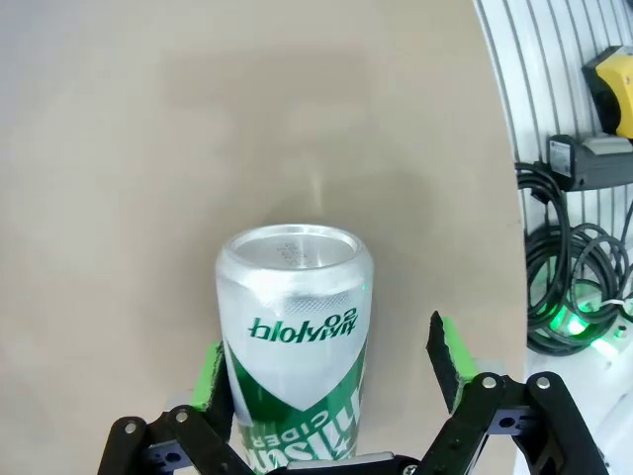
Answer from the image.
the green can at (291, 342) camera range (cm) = 9.6
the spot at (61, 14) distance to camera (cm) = 9.5
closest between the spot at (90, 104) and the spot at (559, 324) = spot at (90, 104)
